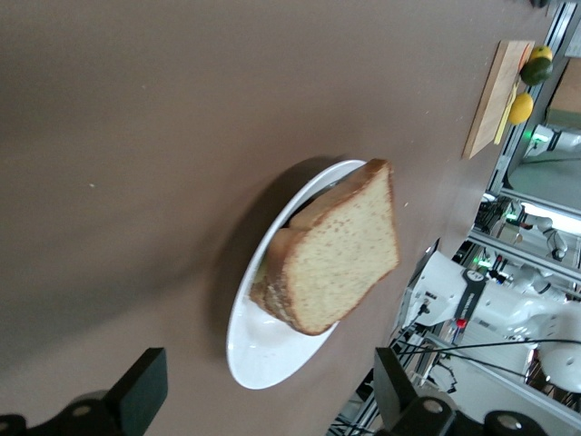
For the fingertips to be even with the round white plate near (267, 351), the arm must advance 15.2 centimeters.
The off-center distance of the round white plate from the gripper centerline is 1.4 centimeters left.
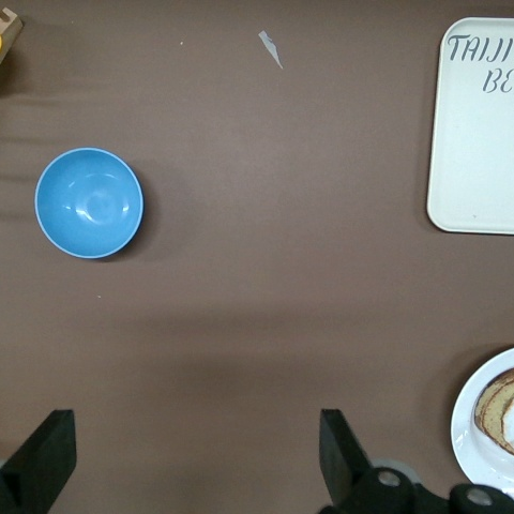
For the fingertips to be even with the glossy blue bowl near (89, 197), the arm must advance 39.4 centimeters.
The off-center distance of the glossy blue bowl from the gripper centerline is 17.0 centimeters left.
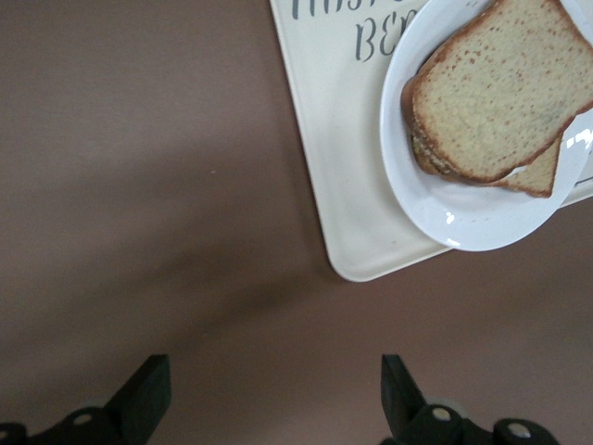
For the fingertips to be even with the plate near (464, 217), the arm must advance 17.5 centimeters.
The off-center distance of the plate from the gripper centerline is 16.4 centimeters right.
